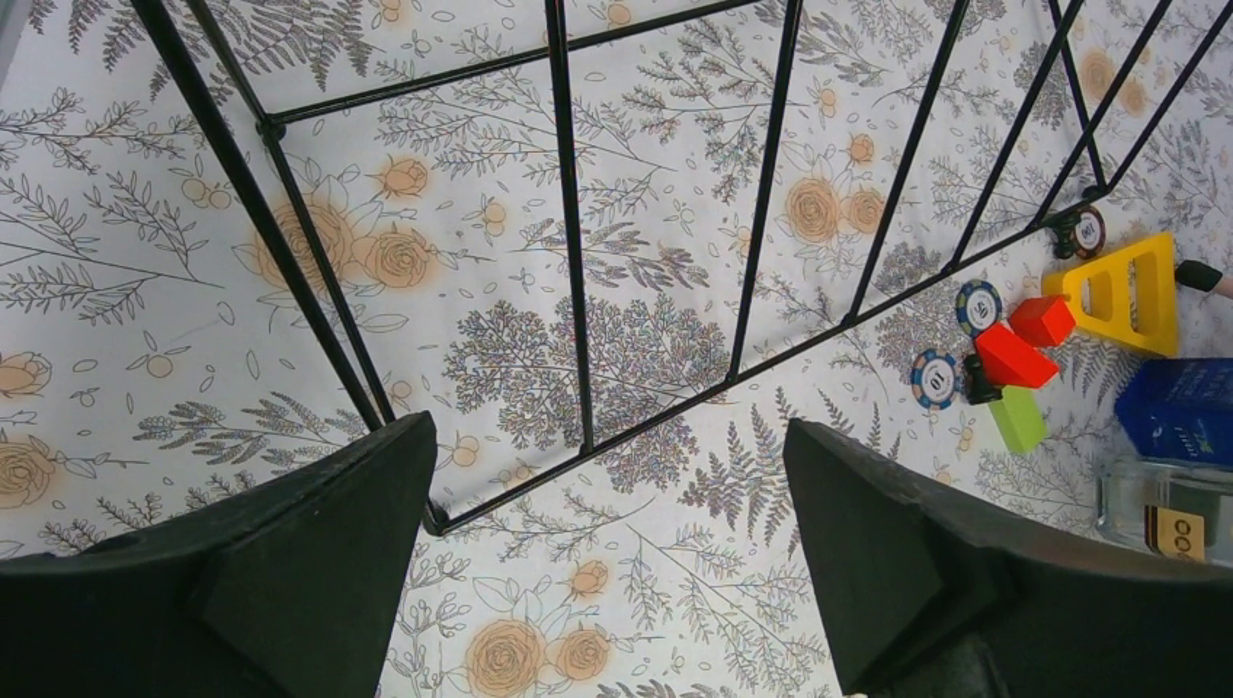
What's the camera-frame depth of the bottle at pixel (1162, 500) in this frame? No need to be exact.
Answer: ~17 inches
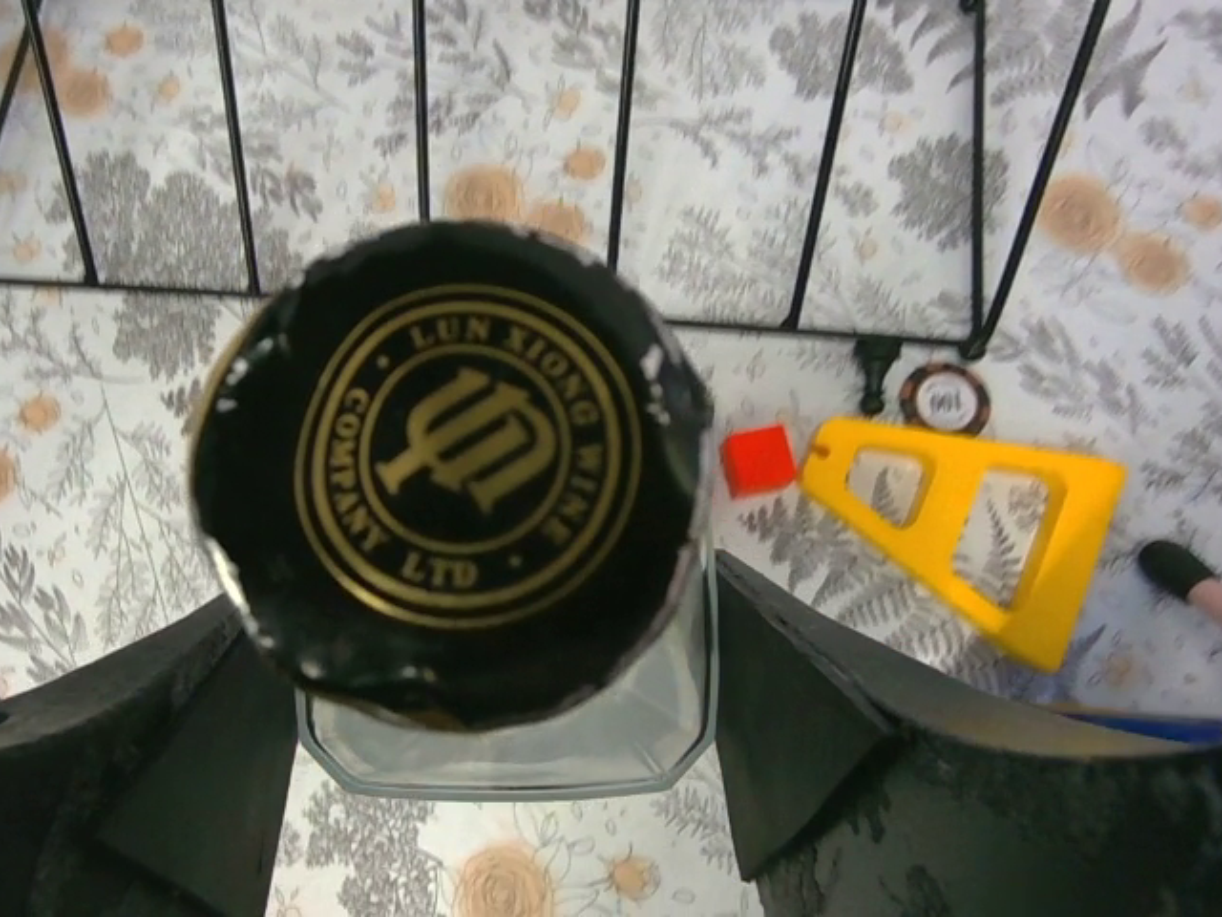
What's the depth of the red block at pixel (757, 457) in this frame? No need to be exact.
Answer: ~14 inches
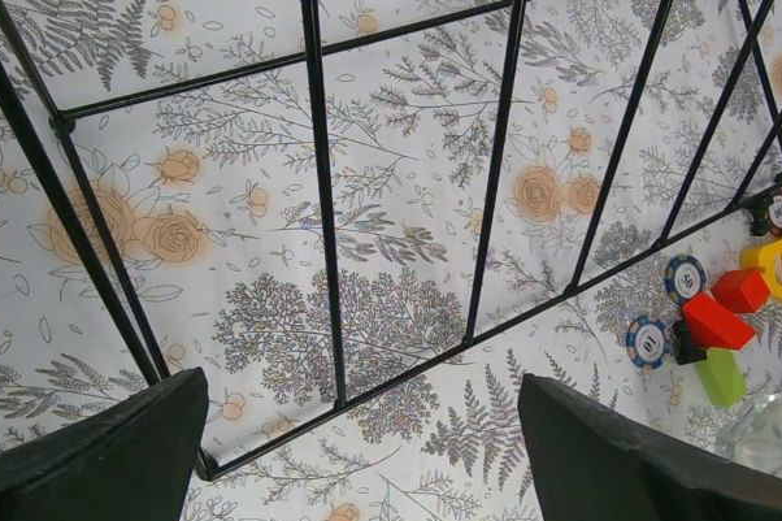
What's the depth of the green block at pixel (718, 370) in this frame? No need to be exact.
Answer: ~17 inches
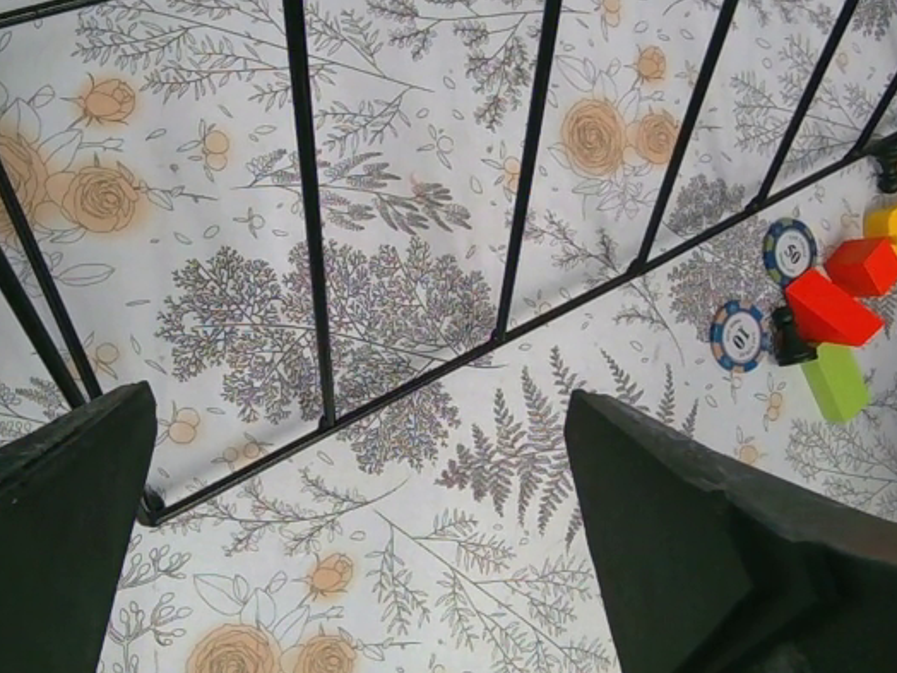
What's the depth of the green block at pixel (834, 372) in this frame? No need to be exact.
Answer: ~16 inches
